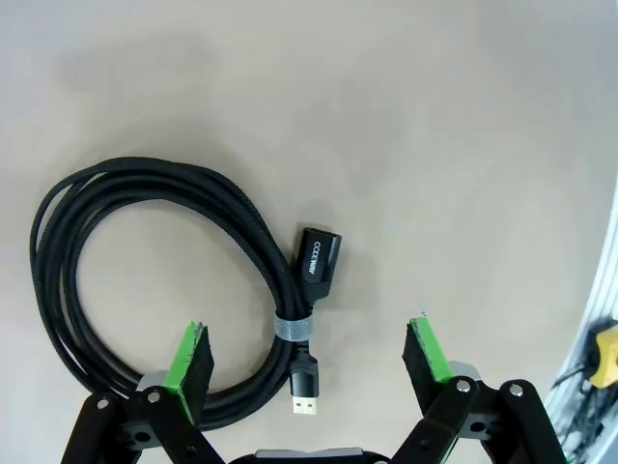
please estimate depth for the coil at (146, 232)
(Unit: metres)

0.158 metres

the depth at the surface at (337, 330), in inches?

7.0 inches

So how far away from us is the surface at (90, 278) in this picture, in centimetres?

16.1 centimetres

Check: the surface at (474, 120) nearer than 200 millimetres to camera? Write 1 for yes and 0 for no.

1

